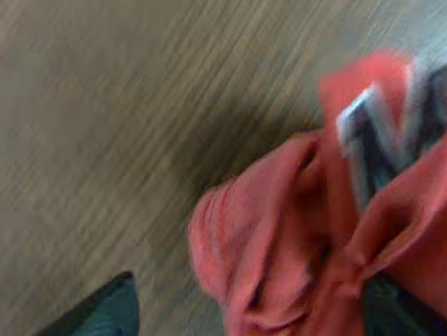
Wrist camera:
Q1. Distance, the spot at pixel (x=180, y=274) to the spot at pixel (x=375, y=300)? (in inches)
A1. 2.7 inches

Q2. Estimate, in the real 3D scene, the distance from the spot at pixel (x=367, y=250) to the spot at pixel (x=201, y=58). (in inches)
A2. 3.3 inches

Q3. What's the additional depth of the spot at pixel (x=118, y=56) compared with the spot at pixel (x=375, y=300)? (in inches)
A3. 1.8 inches

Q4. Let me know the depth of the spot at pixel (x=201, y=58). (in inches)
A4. 4.9 inches

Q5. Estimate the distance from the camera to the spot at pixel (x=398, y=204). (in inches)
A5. 3.4 inches

